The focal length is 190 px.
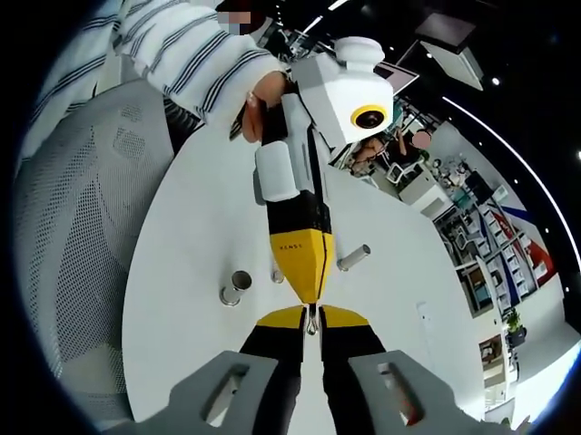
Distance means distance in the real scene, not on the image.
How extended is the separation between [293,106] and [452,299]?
0.831 m

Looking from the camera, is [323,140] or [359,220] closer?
[323,140]

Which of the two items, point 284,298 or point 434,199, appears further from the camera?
point 434,199

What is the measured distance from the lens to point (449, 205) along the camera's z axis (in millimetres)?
2926

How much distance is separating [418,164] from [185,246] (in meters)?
3.708

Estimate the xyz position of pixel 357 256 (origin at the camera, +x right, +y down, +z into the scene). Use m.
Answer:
(0.091, 0.056, 0.306)

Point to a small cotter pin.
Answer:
[310, 321]

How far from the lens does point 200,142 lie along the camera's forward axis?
337mm

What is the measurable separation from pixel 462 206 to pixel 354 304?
424.7 cm

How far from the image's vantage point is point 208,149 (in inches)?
13.36

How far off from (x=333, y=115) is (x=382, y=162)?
233.8 cm

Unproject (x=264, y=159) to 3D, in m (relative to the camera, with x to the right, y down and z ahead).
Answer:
(-0.021, -0.034, 0.100)

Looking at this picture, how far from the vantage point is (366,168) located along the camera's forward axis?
2.314 metres

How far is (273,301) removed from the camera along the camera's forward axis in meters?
0.235

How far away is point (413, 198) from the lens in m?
2.915

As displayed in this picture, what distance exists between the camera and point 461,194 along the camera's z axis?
2891 millimetres

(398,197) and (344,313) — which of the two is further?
(398,197)

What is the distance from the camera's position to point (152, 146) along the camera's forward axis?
220mm
